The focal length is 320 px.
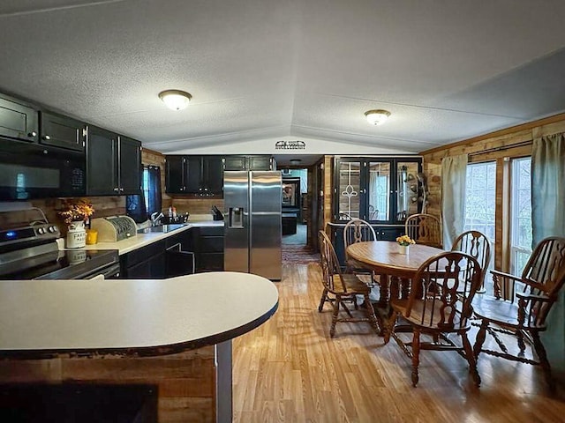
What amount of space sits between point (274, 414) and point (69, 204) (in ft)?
8.58

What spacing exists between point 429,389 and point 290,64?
2.50m

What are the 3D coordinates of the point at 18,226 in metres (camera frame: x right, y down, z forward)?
(-1.97, 0.11, 2.42)

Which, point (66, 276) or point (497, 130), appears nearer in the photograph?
point (66, 276)

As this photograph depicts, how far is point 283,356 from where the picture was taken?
2.67m

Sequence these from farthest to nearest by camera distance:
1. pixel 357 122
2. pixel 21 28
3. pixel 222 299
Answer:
pixel 357 122 → pixel 21 28 → pixel 222 299

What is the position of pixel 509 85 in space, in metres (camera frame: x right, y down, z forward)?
(1.61, -0.89, 2.29)

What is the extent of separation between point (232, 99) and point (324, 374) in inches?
99.9

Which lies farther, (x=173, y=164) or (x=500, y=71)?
(x=173, y=164)

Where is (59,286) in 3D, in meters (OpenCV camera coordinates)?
(-0.95, 0.32, 1.38)

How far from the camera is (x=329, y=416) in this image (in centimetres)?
196

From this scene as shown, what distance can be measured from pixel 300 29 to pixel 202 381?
6.08ft

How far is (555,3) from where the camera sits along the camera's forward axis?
1400 mm

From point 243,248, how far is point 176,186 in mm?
1651

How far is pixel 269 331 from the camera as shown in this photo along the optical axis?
313 centimetres

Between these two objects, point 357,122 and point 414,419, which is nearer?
point 414,419

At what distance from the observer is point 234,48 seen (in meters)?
2.06

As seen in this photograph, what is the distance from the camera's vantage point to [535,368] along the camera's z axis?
96.0 inches

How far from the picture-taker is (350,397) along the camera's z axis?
6.98 feet

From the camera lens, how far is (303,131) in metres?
5.06

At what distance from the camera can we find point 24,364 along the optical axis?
41.5 inches

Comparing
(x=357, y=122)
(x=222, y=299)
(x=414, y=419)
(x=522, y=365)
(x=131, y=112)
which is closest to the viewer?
(x=222, y=299)

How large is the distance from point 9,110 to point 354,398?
290 cm
